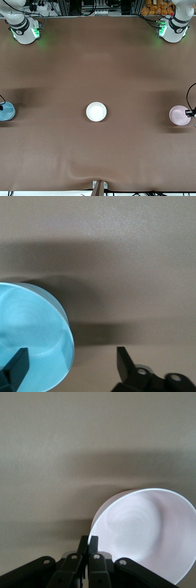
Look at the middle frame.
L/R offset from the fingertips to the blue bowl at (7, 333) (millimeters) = left by 81
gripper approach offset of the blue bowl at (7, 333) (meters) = 0.03
